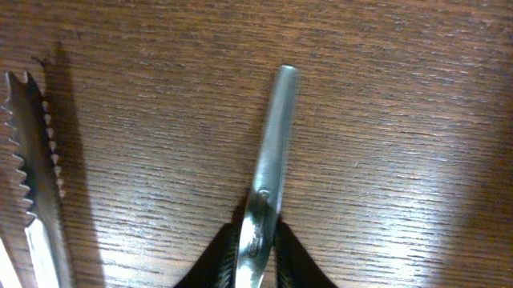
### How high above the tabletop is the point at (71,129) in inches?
0.0 in

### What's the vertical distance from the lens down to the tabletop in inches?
3.4 in

